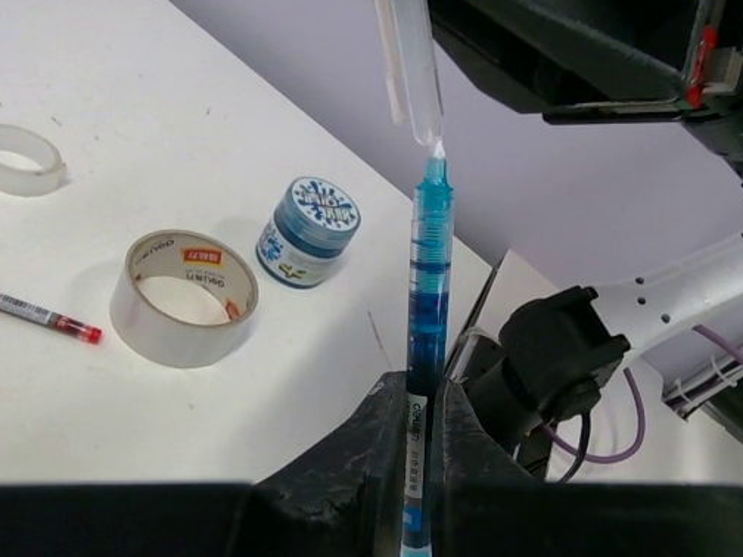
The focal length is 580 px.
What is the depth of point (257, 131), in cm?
59.2
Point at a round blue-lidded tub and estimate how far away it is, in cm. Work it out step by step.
Position in the image: (316, 220)
Opposite edges: (278, 280), (336, 187)
Apparent size = √((336 - 278)² + (280 - 187)²) = 110 px
Real size ≈ 9.1 cm
Distance = focal length · real size / apparent size = 580 · 9.1 / 110 = 48.0 cm
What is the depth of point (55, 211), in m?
0.40
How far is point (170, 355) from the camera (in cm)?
37.0
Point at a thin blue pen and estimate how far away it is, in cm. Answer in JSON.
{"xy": [431, 258], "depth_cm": 13.4}
